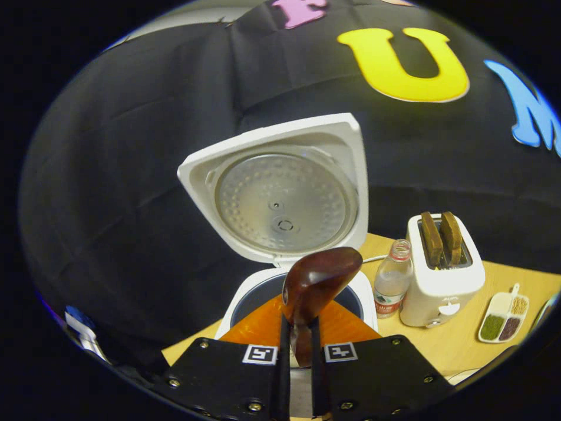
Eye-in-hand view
**Question:** Of the two, the spot at x=149, y=178 and the spot at x=274, y=336, which one is farther back?
**Answer:** spot at x=149, y=178

**Question:** Tell me how much more distant the spot at x=287, y=106 is than the spot at x=247, y=345. Answer in inches.
**Answer:** 18.7

**Question:** Can you see whether the spot at x=308, y=331 or the spot at x=357, y=108 is farther from the camera?
**Answer:** spot at x=357, y=108

**Question:** quick q: the spot at x=161, y=148 under 30 in from the cam? Yes or no?
**Answer:** Yes

